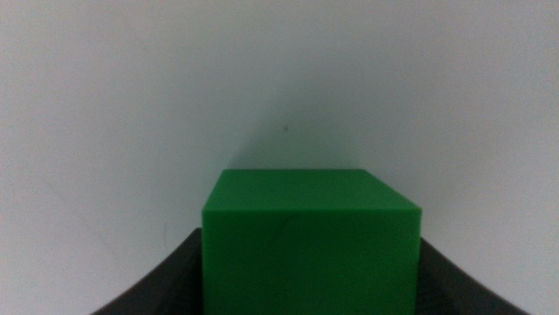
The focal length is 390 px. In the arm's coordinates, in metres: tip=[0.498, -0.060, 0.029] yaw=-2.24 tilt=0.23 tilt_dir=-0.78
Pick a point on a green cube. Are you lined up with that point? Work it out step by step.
Green cube: pixel (311, 241)
Going straight down, the gripper lands at: (301, 262)
Error right in the image ≈ 0.001 m
Error up in the image ≈ 0.013 m
Image right, in the arm's axes = (cos(yaw), sin(yaw)) = (cos(-2.24), sin(-2.24)) = (-0.620, -0.784)
Image up, in the arm's axes = (-sin(yaw), cos(yaw)) = (0.784, -0.620)
Move = error right × image right + error up × image up = 0.001 × (-0.620, -0.784) + 0.013 × (0.784, -0.620) = (0.010, -0.009) m
Goal = tip + move = (0.498, -0.060) + (0.010, -0.009) = (0.508, -0.069) m
Distance to move = √(0.010² + (-0.009)²) = 0.013 m
Lined up (within 0.02 m)? 0.013 < 0.02, so yes
